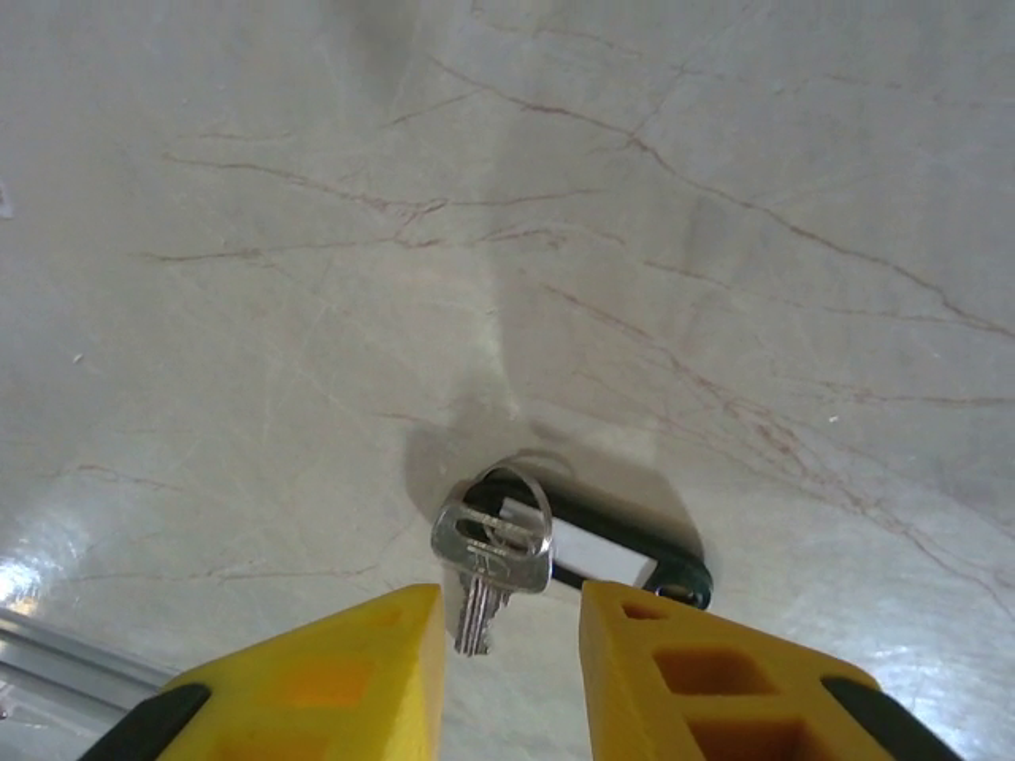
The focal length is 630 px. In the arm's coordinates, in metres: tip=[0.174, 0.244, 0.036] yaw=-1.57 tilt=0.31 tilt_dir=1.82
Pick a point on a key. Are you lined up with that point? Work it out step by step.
Key: pixel (501, 558)
Where the gripper would land: (549, 509)
Gap right in the picture ≈ -0.009 m
Gap up in the picture ≈ -0.014 m
Picture right, in the arm's axes = (cos(yaw), sin(yaw)) = (cos(-1.57), sin(-1.57)) = (0.001, -1.000)
Picture up, in the arm's axes = (-sin(yaw), cos(yaw)) = (1.000, 0.001)
Move = gap right × picture right + gap up × picture up = -0.009 × (0.001, -1.000) + (-0.014) × (1.000, 0.001) = (-0.014, 0.009) m
Target = tip + move = (0.174, 0.244) + (-0.014, 0.009) = (0.160, 0.253) m
Distance to move = √((-0.014)² + 0.009²) = 0.017 m
Lined up (within 0.02 m)? 0.017 < 0.02, so yes
